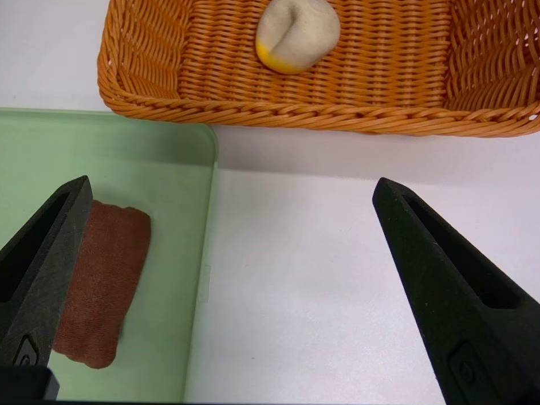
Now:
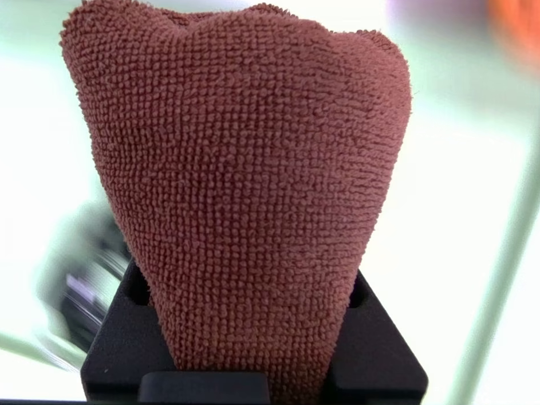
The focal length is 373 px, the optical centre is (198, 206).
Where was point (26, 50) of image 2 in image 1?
out of view
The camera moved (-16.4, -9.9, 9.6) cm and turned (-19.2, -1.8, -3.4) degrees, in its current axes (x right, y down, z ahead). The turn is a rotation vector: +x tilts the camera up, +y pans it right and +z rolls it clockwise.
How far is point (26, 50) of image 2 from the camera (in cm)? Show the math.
Match in image 1: out of view, so can't triangulate
Estimated depth ≈ 26.4 cm
